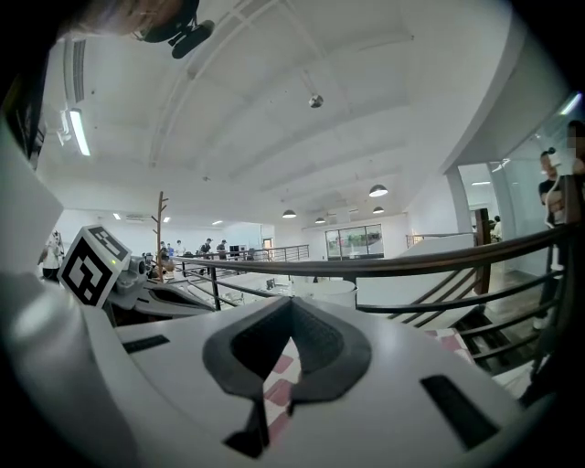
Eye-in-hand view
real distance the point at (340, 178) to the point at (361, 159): 1.09m
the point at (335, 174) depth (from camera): 4.32m
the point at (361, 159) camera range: 3.55m
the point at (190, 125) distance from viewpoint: 2.08m
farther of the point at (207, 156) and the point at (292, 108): The point at (207, 156)
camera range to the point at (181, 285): 1.53m
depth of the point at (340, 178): 4.55m
